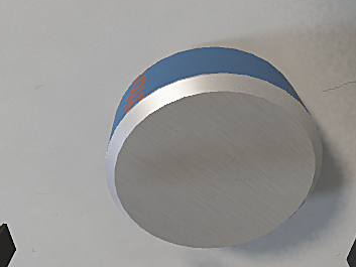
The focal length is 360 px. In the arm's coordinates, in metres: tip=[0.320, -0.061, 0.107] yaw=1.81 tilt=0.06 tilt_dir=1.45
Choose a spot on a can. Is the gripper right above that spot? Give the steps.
Can: pixel (212, 149)
Where the gripper would land: (179, 179)
Gap right in the image ≈ 0.012 m
Gap up in the image ≈ 0.014 m
Image right, in the arm's axes = (cos(yaw), sin(yaw)) = (cos(1.81), sin(1.81)) = (-0.237, 0.972)
Image up, in the arm's axes = (-sin(yaw), cos(yaw)) = (-0.972, -0.237)
Move = gap right × image right + gap up × image up = 0.012 × (-0.237, 0.972) + 0.014 × (-0.972, -0.237) = (-0.016, 0.008) m
New position = tip + move = (0.320, -0.061) + (-0.016, 0.008) = (0.304, -0.053) m
Distance to move = √((-0.016)² + 0.008²) = 0.018 m
Lined up (within 0.02 m)? 0.018 < 0.02, so yes
